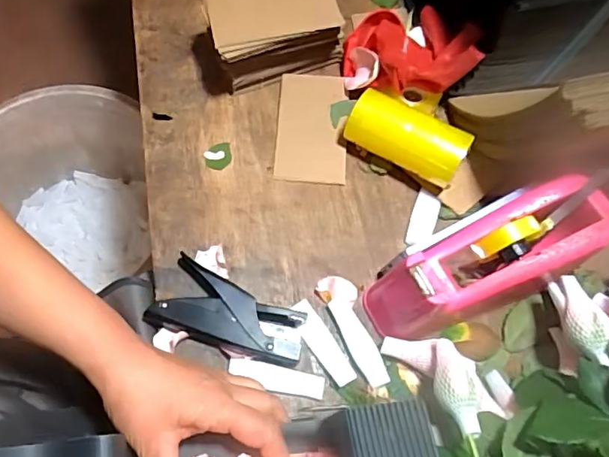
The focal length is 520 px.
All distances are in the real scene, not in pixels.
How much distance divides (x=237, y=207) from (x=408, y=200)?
0.183 metres

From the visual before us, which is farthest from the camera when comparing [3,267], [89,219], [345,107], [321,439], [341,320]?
[89,219]

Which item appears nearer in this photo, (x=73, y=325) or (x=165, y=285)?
(x=73, y=325)

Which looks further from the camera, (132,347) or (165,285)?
(165,285)

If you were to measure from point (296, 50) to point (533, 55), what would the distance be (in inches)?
9.71

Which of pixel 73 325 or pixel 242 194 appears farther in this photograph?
pixel 242 194

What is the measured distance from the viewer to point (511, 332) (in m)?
0.527

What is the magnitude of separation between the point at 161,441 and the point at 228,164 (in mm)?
320

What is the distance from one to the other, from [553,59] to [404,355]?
355 millimetres

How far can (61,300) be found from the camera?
0.342m

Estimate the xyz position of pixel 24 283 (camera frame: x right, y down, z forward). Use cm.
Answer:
(-19.5, 3.9, 33.4)

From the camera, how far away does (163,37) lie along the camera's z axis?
621 millimetres

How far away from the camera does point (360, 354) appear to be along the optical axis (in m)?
0.505

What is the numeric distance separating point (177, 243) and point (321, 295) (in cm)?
15.8

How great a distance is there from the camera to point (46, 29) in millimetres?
1906

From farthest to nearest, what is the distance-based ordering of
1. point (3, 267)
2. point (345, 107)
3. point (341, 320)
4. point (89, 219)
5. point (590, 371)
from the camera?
point (89, 219), point (345, 107), point (341, 320), point (590, 371), point (3, 267)

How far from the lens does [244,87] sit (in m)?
0.600

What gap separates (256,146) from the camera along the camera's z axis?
0.580m

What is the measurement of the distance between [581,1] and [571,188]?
0.174m

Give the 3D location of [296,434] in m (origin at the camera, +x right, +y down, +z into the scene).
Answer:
(-0.008, 0.154, 0.393)

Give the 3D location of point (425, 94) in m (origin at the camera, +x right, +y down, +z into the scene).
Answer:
(0.130, -0.149, 0.599)

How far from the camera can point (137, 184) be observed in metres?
1.336

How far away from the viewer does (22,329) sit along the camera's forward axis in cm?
33.5
